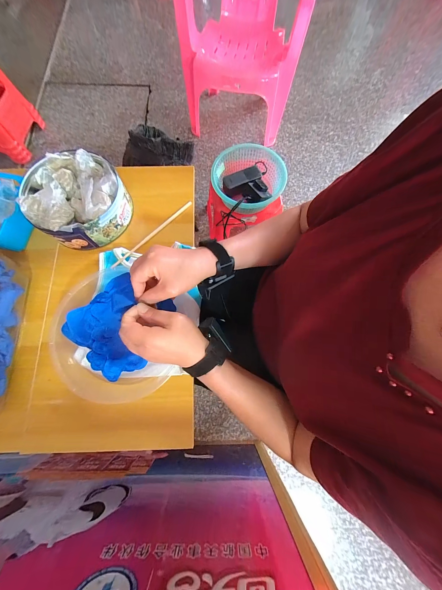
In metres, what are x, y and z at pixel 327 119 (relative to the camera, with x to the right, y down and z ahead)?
(0.572, -0.939, 1.143)

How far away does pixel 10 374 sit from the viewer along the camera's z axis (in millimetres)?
399

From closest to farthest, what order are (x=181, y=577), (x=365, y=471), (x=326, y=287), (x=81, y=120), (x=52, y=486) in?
(x=365, y=471), (x=326, y=287), (x=181, y=577), (x=52, y=486), (x=81, y=120)

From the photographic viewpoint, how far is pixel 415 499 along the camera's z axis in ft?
0.497

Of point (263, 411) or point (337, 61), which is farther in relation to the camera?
point (337, 61)

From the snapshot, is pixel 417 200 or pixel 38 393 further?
pixel 38 393

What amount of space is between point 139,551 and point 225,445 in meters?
0.428

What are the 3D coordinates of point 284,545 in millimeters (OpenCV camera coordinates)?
(110, 430, 367)

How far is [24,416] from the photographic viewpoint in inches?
15.05

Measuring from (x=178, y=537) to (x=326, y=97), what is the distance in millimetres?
1841

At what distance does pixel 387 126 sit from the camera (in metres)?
1.122

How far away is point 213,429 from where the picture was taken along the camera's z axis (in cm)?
79.8

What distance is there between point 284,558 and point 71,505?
0.439 m

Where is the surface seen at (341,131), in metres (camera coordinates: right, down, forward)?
(0.640, -0.867, 1.133)

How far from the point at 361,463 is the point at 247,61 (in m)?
1.274

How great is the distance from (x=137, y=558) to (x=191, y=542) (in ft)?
0.292

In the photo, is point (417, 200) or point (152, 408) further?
point (152, 408)

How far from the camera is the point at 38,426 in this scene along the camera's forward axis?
379mm

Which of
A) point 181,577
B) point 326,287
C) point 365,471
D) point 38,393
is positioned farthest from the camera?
point 38,393

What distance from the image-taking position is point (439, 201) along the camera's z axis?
0.176m

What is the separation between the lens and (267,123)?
1.026 meters

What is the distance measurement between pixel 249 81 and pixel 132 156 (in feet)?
1.841

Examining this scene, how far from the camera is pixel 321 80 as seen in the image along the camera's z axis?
1.193m
